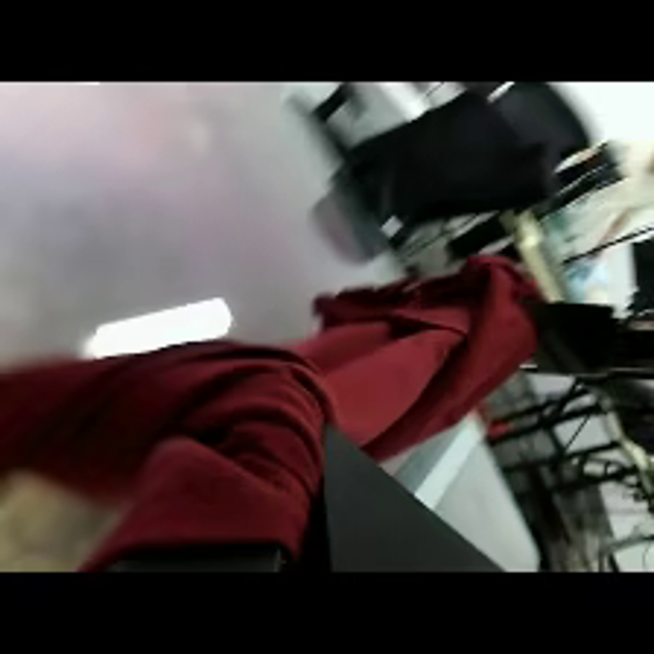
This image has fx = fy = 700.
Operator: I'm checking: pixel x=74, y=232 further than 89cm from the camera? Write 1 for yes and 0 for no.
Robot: 0
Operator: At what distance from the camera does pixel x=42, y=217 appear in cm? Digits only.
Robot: 61.3
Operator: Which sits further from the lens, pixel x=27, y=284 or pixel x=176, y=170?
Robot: pixel x=176, y=170
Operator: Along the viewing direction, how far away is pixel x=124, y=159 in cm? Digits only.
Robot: 76.7
